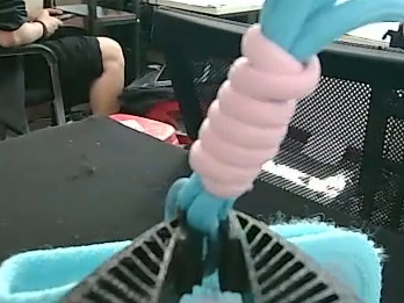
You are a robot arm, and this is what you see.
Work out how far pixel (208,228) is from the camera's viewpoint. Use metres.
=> 0.131 metres
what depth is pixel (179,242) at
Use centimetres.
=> 12.2 centimetres
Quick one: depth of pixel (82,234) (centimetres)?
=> 50.6 centimetres
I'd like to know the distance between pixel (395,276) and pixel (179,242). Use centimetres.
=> 37.4 centimetres
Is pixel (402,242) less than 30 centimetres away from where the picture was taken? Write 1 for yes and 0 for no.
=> 0
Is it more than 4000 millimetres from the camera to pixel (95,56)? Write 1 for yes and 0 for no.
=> 0
